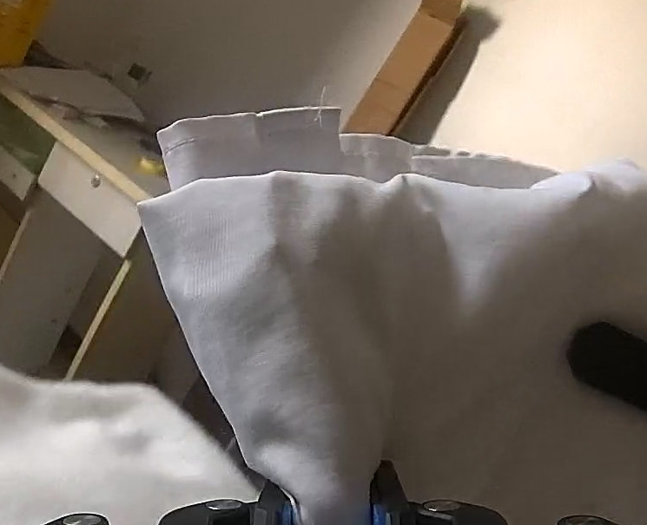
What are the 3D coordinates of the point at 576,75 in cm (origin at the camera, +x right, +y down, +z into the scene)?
(52.0, -39.9, 124.2)

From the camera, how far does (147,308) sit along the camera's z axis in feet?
3.855

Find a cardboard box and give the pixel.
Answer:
(419,58)

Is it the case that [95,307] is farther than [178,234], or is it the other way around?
[95,307]

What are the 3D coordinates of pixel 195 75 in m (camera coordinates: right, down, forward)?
(-0.309, -0.457, 1.517)

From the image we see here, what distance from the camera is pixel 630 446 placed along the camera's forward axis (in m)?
0.179

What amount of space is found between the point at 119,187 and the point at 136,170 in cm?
6.5

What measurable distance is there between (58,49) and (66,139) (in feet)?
1.853

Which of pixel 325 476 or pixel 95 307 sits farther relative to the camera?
pixel 95 307

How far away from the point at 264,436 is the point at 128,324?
1.083 metres

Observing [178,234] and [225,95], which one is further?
[225,95]

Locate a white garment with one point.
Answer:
[419, 292]

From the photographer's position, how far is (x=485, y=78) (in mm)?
1304

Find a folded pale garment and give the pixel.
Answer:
[11,449]

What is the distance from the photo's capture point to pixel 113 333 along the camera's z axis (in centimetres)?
112.7

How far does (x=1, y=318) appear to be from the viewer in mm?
1223

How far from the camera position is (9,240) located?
1468 millimetres

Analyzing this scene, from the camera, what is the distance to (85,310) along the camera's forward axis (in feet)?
4.637

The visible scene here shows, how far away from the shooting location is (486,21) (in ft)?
4.286

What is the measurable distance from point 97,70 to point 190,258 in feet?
5.146
